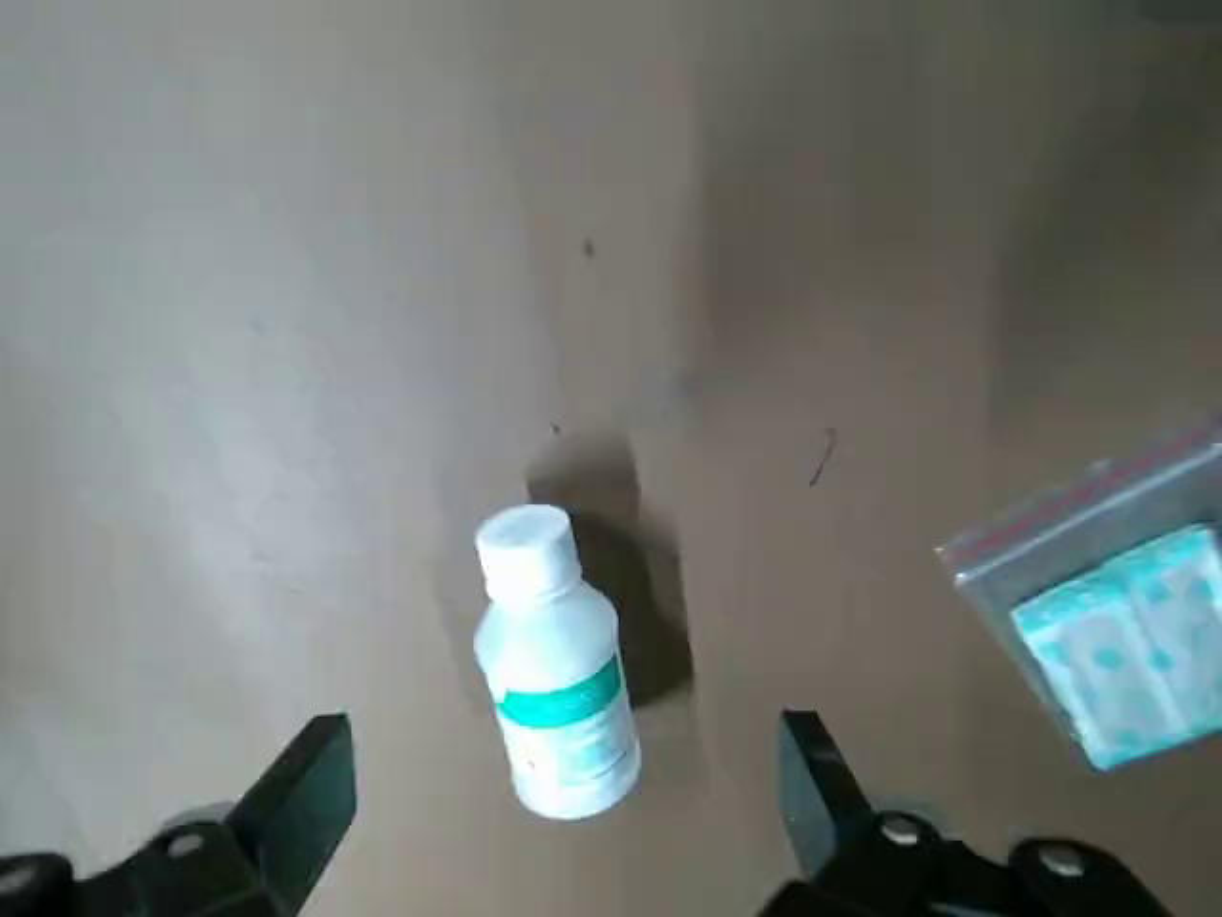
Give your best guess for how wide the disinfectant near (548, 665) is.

around 0.04 m

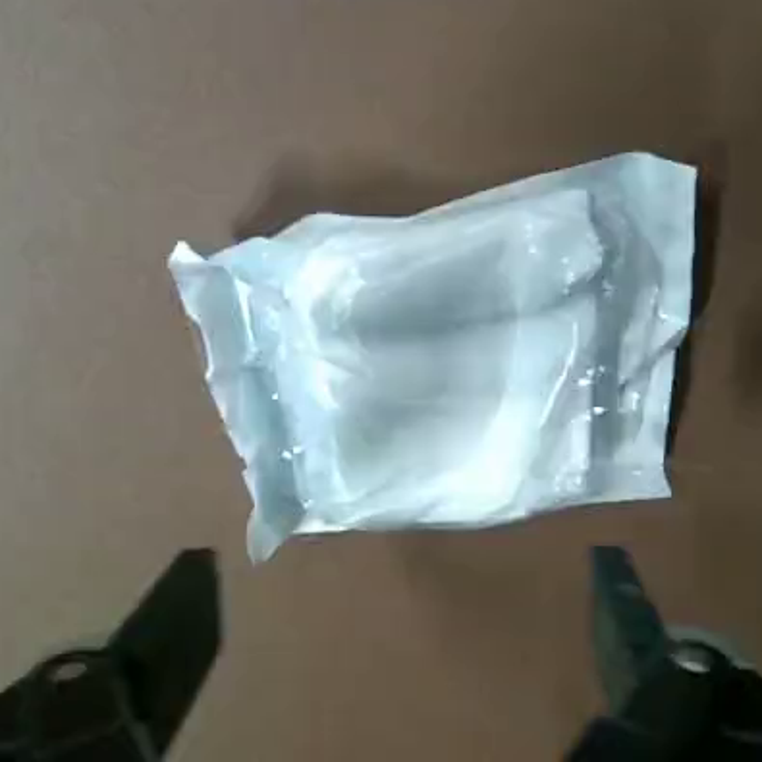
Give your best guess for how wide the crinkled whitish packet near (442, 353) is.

around 0.11 m

